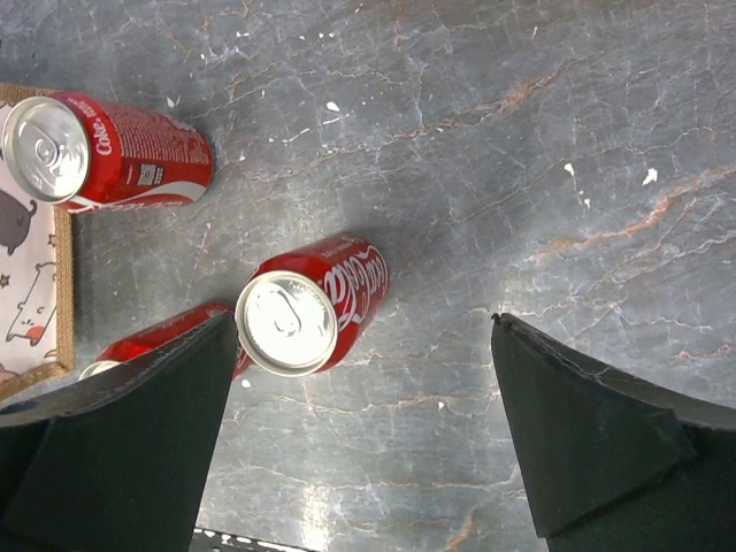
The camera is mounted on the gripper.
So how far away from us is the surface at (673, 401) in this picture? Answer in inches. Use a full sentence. The surface at (673, 401) lies at roughly 3.0 inches from the camera.
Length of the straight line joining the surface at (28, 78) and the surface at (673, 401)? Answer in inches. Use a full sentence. A string stretched from the surface at (28, 78) to the surface at (673, 401) would measure 18.3 inches.
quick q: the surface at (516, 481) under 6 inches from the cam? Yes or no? no
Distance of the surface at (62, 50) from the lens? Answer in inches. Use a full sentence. Relative to the camera, the surface at (62, 50) sits at a depth of 13.5 inches.
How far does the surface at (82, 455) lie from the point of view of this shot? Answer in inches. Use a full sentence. The estimated depth of the surface at (82, 455) from the camera is 2.8 inches.
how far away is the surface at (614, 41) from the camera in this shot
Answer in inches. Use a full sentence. The surface at (614, 41) sits 10.4 inches from the camera.
